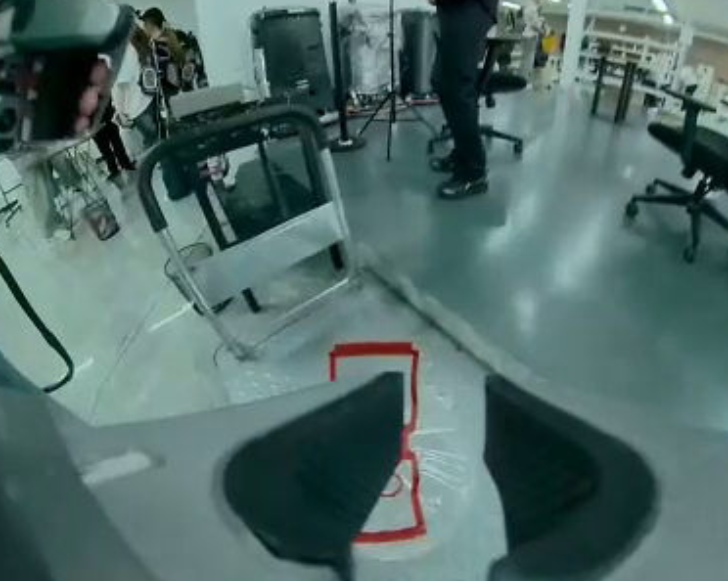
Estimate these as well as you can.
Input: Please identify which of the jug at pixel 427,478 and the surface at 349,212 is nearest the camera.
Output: The jug at pixel 427,478
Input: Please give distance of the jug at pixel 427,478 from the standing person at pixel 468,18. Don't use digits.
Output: One hundred sixty-one centimetres
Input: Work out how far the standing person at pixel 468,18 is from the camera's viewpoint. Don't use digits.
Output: Eighty-five centimetres
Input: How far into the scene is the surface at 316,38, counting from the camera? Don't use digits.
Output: Two hundred centimetres
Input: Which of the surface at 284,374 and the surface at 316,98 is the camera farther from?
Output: The surface at 316,98
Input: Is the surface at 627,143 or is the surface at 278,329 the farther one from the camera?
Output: The surface at 627,143
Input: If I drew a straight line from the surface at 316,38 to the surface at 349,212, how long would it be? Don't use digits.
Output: One hundred eighty-seven centimetres
